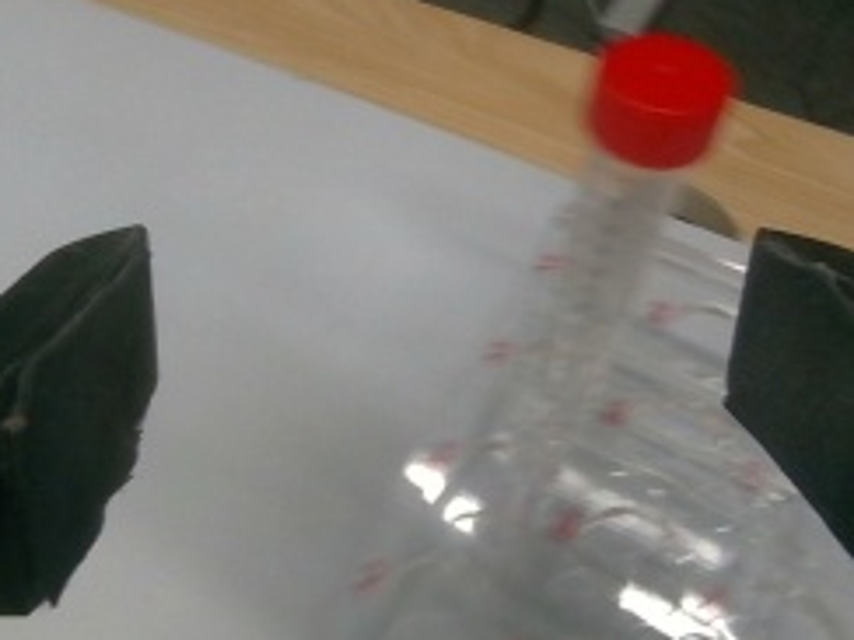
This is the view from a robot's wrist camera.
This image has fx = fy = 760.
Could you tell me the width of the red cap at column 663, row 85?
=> 1.8 centimetres
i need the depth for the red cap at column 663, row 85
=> 11.2 centimetres
